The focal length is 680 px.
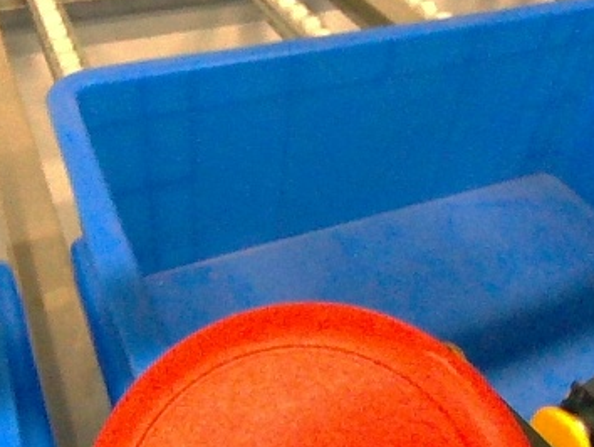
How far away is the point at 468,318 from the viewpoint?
0.480m

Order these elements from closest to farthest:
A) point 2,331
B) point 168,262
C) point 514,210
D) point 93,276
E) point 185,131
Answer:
point 2,331 → point 93,276 → point 185,131 → point 168,262 → point 514,210

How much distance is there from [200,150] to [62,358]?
0.150 meters

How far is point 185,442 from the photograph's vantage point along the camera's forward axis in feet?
0.206

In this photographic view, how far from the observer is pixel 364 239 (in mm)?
519

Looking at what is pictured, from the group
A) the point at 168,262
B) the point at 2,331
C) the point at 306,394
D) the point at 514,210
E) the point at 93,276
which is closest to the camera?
the point at 306,394

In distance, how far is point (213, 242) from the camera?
1.560ft

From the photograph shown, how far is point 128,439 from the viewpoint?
6.4cm

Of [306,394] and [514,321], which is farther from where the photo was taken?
[514,321]

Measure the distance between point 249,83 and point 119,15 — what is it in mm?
631

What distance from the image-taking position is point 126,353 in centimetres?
23.5

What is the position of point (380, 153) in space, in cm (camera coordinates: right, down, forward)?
(5.9, -5.0, 49.4)

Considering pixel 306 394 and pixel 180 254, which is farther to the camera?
pixel 180 254

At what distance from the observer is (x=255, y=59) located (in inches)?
15.63

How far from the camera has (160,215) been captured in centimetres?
43.8

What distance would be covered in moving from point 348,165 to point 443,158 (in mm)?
89

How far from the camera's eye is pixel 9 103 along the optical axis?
61.8 cm

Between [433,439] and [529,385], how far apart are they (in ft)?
1.347

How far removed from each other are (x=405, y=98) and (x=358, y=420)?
42.5 cm

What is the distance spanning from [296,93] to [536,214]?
0.822ft

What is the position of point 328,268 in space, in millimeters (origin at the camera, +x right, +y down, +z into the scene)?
(22, 33, 495)

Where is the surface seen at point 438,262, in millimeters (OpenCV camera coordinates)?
(106, 30, 514)

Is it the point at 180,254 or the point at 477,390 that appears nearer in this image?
the point at 477,390
